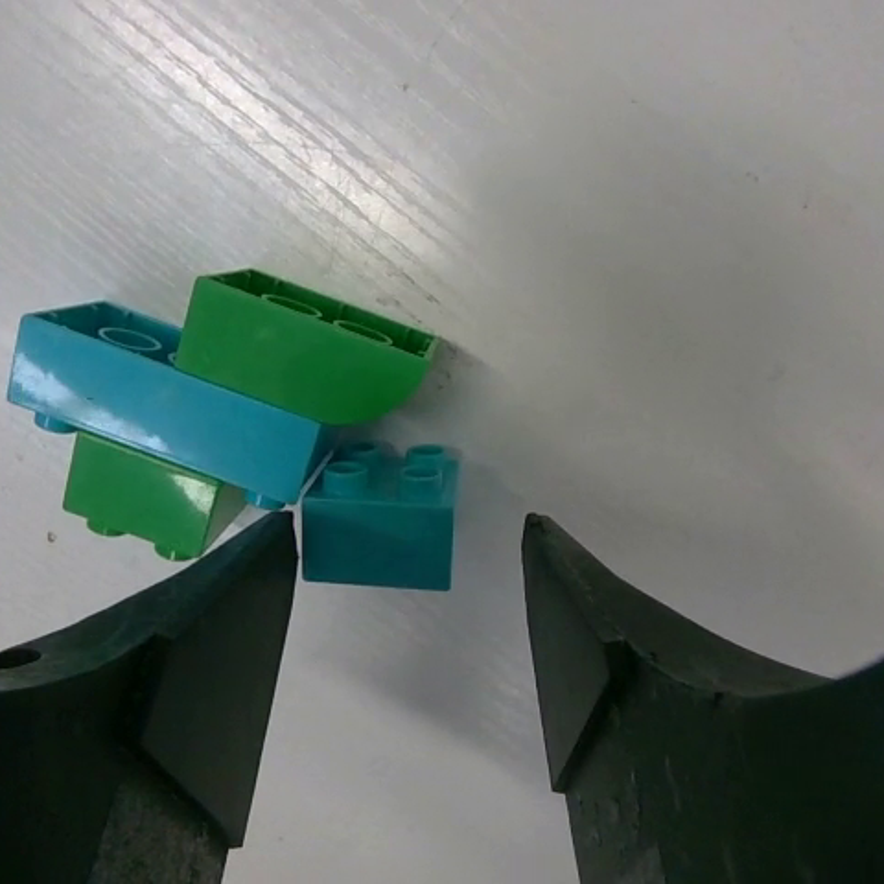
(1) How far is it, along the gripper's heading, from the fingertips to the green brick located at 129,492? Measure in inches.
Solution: 0.2 in.
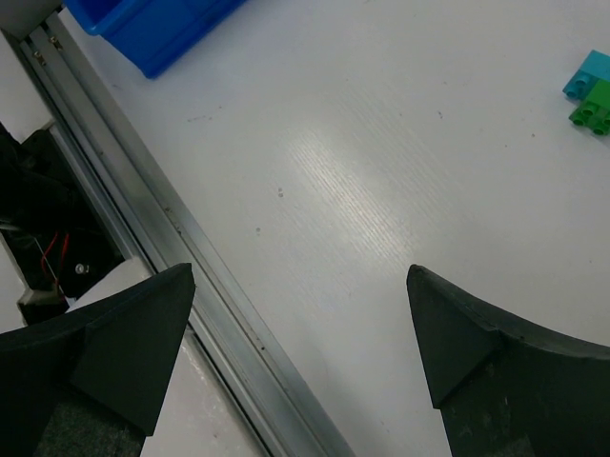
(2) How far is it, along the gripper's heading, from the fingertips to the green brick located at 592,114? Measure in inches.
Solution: 6.6 in.
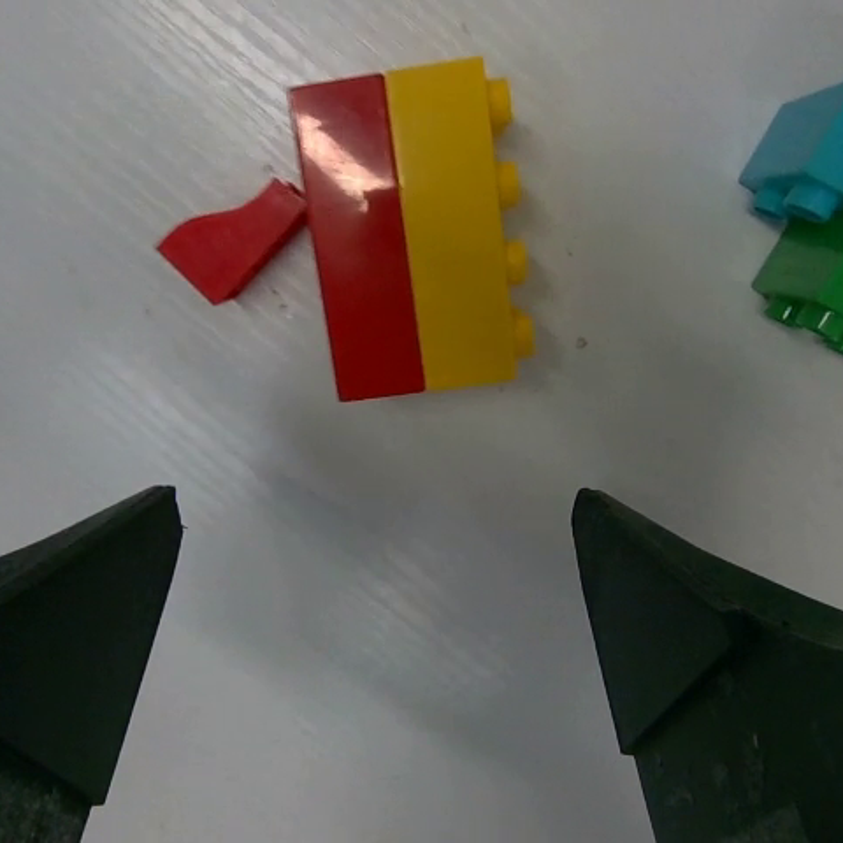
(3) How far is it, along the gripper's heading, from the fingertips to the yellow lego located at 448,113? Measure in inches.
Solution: 1.9 in.
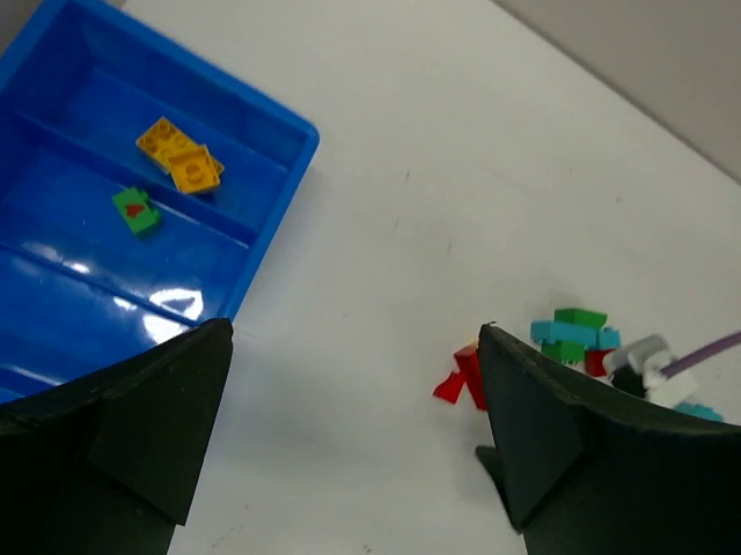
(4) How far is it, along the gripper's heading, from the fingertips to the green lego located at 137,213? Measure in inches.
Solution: 6.8 in.
